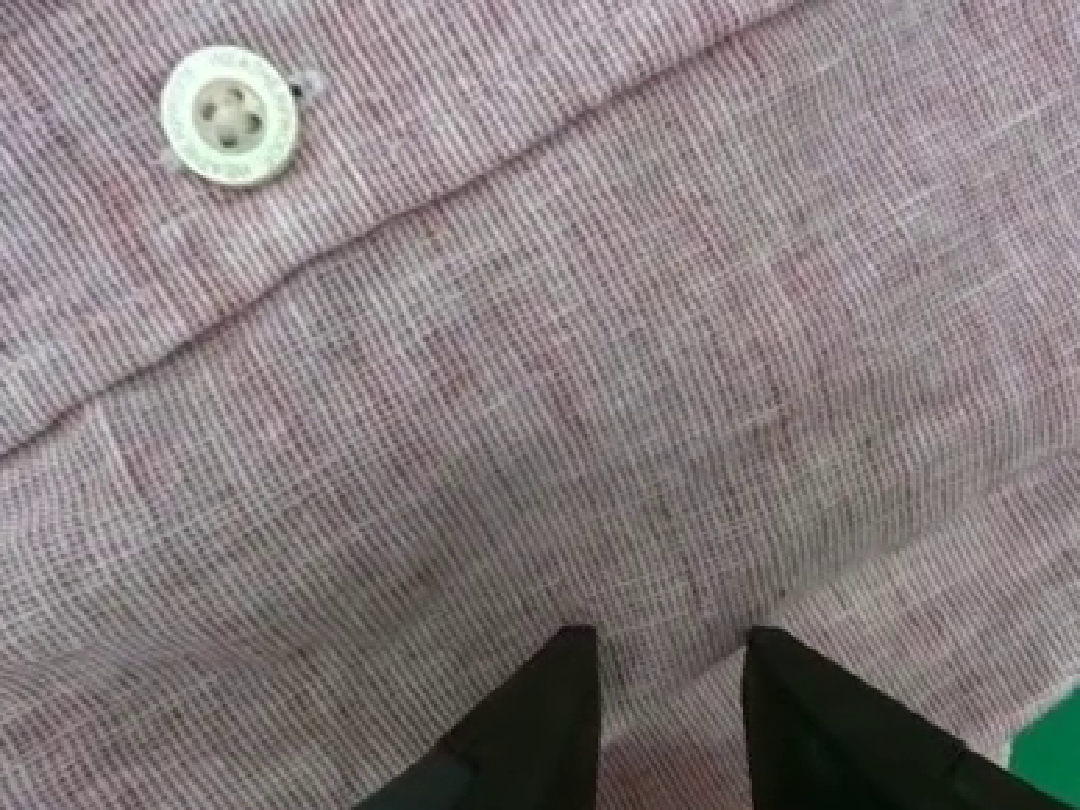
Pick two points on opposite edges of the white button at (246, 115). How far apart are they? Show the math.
Physical size ≈ 1.4 cm
Edges: (162, 115), (296, 115)
Size in the image = 296 − 162 = 134 px
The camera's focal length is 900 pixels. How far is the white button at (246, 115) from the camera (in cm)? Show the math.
Distance from the camera = focal length × physical size ÷ size in the image = 900 × 1.4 ÷ 134 = 9.4 cm
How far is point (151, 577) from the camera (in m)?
0.10
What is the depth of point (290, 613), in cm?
10.6
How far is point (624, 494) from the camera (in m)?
0.11
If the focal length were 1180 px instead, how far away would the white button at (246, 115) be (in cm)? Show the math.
Distance from the camera = focal length × physical size ÷ size in the image = 1180 × 1.4 ÷ 134 = 12.3 cm
